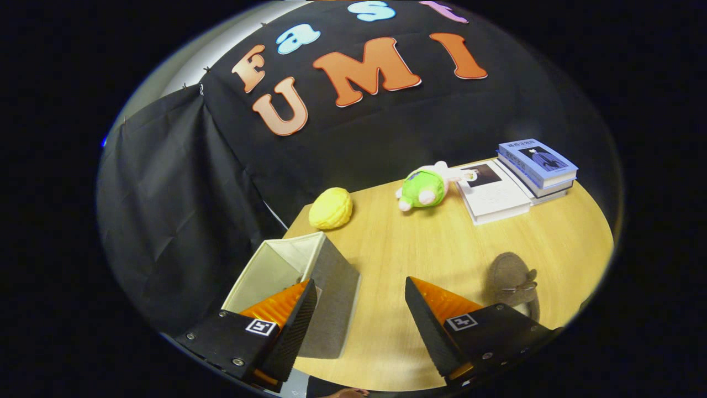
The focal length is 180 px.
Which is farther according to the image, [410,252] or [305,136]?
[305,136]

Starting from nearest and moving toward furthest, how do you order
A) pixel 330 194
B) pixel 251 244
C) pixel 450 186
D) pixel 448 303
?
pixel 448 303 → pixel 450 186 → pixel 330 194 → pixel 251 244

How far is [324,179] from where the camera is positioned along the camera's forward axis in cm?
91.2

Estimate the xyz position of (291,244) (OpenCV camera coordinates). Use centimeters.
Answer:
(-14.3, 9.2, 36.0)

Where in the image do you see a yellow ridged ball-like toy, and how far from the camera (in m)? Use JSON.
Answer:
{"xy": [330, 208], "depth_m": 0.574}

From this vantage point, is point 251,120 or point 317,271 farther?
point 251,120

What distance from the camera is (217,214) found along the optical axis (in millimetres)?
756

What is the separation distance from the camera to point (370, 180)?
0.848 meters

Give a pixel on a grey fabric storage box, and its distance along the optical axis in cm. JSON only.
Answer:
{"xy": [326, 287], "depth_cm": 27.6}

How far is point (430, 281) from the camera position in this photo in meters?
0.313

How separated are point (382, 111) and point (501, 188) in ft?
1.751

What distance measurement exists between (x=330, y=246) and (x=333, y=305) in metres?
0.129

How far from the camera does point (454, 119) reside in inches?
22.03

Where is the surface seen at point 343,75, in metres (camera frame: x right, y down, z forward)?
(-0.060, -0.600, 0.540)

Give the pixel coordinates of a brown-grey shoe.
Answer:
(511,279)

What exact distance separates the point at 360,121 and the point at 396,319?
0.758 m

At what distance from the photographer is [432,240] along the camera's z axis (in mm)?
404

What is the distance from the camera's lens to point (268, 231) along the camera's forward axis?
3.288ft

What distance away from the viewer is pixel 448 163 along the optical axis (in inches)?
27.23

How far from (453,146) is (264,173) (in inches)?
40.03

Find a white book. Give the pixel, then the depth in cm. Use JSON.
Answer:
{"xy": [493, 193], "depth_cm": 37.8}
